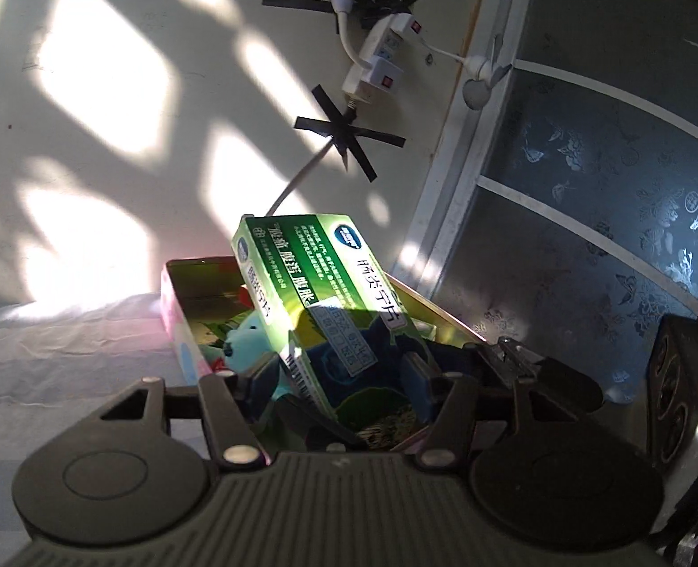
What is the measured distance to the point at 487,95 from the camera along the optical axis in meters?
0.405

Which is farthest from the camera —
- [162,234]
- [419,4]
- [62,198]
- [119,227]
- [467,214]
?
[467,214]

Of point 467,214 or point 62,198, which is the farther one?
point 467,214

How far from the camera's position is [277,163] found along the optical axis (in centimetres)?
43.1

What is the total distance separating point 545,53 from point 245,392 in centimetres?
74.8

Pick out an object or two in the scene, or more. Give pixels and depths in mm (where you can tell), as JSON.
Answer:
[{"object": "power strip", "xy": [374, 71], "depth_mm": 371}, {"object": "open tin", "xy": [187, 316]}, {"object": "striped bed sheet", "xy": [71, 343], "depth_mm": 251}, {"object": "dark patterned panel", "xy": [593, 218], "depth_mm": 459}, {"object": "dark speaker-like box", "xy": [673, 387]}, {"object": "green medicine box", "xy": [321, 303]}]

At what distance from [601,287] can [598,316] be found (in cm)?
5.1

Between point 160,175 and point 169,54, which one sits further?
point 160,175

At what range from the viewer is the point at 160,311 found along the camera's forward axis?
360 mm

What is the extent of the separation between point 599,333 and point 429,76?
55.9cm

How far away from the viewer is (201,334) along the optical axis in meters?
0.342

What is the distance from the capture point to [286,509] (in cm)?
4.6

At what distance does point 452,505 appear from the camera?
0.152ft

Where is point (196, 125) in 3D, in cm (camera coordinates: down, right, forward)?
(-18.7, -17.9, 33.2)

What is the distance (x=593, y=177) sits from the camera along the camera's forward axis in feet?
1.469

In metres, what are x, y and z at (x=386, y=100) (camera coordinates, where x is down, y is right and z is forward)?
(-0.301, 0.063, 0.488)

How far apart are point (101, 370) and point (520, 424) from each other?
32.8 cm

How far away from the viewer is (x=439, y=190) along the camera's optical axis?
0.639 m
